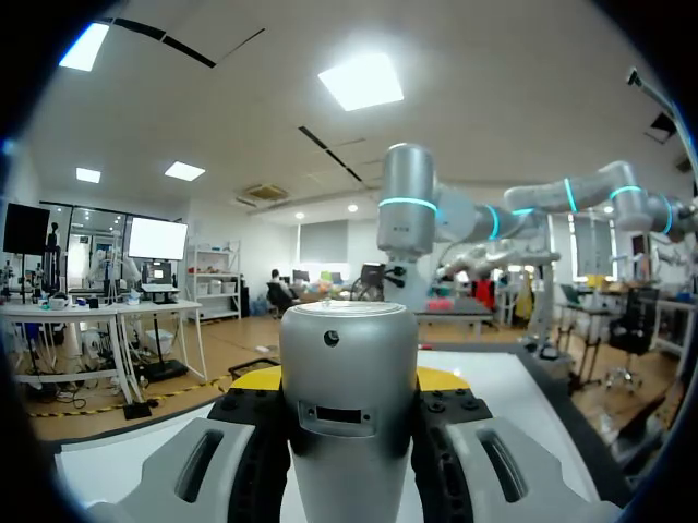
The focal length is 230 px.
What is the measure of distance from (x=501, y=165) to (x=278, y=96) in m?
3.08

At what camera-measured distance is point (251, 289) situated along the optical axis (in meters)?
5.18

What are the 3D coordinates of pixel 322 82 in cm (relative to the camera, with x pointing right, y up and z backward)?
(-28.1, 164.0, -151.1)

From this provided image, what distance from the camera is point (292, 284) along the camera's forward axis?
18.934 ft

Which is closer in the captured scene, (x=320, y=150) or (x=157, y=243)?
(x=157, y=243)

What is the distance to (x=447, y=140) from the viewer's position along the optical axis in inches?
92.63

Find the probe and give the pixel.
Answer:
(349,392)

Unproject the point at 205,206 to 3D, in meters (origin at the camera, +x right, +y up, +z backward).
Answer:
(-3.263, 1.393, -4.177)

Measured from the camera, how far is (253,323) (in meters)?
4.28

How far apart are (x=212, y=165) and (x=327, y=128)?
192.5 centimetres

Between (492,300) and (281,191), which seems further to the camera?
(281,191)

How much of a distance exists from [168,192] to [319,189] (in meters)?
3.18

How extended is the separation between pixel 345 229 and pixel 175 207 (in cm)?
425.3

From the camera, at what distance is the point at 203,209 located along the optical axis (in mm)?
4137

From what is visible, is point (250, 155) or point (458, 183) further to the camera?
point (458, 183)

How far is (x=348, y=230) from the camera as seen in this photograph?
5.51 metres

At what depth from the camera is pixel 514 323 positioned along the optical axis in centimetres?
381.5

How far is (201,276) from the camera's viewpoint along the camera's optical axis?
398.4cm
